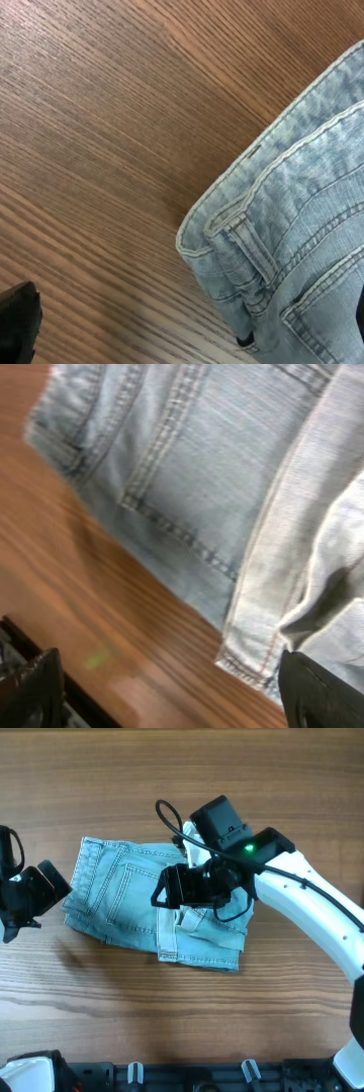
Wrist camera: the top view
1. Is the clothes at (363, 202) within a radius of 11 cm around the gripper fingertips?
no
